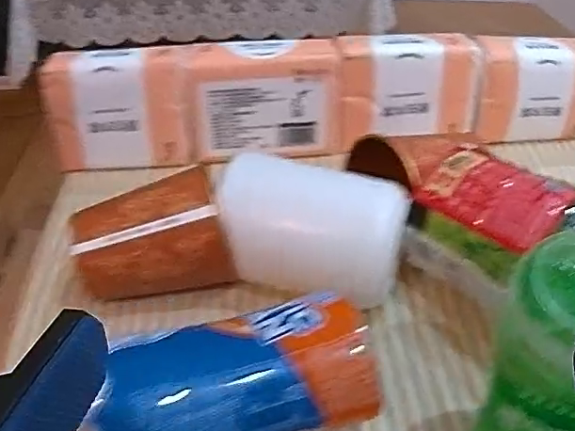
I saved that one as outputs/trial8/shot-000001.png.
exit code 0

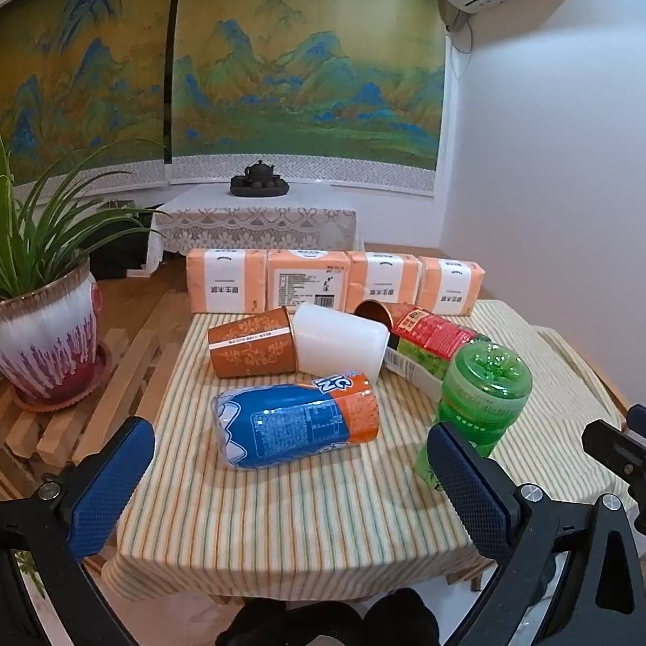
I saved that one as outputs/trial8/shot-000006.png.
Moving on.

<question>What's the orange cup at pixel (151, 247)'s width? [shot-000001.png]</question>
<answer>approx. 0.061 metres</answer>
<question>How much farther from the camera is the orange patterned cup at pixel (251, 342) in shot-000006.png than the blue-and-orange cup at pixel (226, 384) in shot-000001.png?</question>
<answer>0.119 metres</answer>
